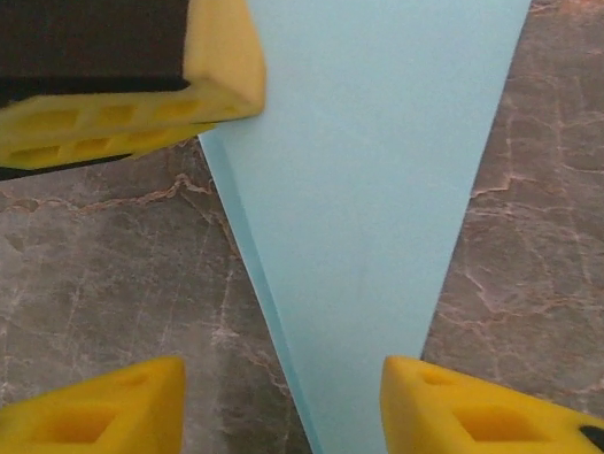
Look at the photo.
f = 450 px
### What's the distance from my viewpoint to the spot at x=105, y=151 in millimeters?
about 99 mm

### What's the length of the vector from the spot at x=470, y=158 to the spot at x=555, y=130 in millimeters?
about 29 mm

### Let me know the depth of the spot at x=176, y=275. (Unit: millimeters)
about 142 mm

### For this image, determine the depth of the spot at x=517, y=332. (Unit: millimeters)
about 125 mm

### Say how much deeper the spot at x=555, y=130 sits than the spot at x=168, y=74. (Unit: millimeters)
about 70 mm

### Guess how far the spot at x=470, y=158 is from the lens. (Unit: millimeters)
about 140 mm

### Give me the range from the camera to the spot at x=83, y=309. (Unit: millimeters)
about 142 mm

